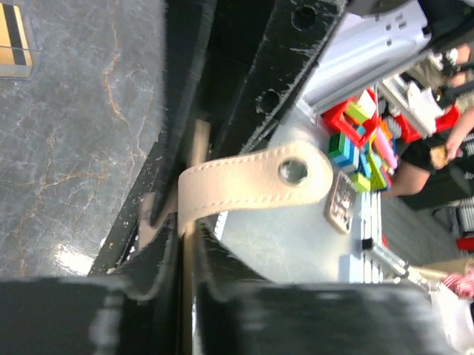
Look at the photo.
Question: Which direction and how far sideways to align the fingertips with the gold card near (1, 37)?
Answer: It's 22.0 cm left.

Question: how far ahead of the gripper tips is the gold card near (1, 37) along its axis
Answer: It's 28.9 cm.

